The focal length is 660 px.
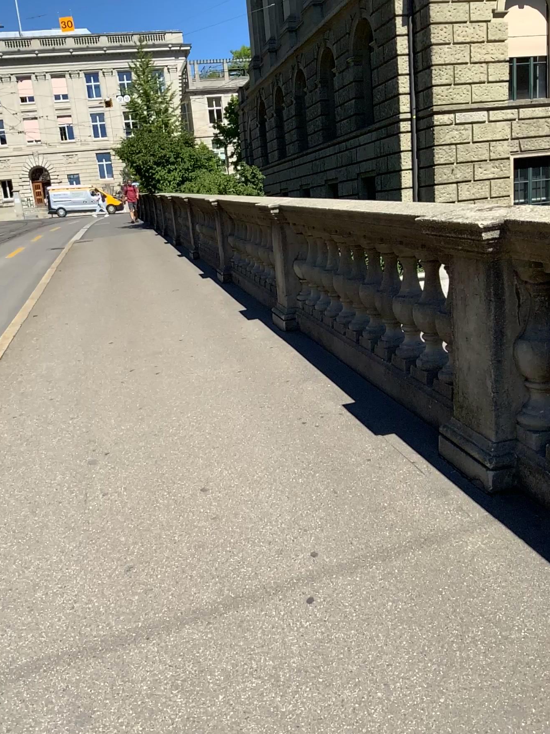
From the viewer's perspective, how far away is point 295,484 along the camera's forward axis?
2910mm

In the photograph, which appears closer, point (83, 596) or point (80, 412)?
point (83, 596)

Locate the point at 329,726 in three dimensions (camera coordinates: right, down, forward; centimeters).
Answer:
(13, 89, 163)

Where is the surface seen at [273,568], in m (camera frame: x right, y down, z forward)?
(-0.01, 0.70, 2.30)

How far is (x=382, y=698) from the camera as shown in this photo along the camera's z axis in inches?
66.6

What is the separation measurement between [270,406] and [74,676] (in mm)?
2198

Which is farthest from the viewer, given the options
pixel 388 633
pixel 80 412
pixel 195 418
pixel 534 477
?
pixel 80 412

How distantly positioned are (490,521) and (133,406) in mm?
2440

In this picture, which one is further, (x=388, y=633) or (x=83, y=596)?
(x=83, y=596)

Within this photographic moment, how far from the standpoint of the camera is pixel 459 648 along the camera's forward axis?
6.02ft

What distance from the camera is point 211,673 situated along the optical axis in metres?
1.85

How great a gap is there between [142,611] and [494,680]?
109 cm

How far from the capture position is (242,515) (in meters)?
2.69

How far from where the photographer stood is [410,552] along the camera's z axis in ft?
7.54

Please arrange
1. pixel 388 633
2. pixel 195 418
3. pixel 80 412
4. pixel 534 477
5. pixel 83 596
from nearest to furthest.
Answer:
pixel 388 633 < pixel 83 596 < pixel 534 477 < pixel 195 418 < pixel 80 412

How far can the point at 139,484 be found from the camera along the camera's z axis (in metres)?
3.08

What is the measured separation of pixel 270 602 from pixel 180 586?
0.34 meters

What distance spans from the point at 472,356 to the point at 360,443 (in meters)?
0.79

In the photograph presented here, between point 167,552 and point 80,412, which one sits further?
point 80,412

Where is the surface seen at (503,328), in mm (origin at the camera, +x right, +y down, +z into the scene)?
(872, -146, 2542)

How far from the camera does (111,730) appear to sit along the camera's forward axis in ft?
5.58

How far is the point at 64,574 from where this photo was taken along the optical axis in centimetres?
243

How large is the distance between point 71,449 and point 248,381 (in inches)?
50.6
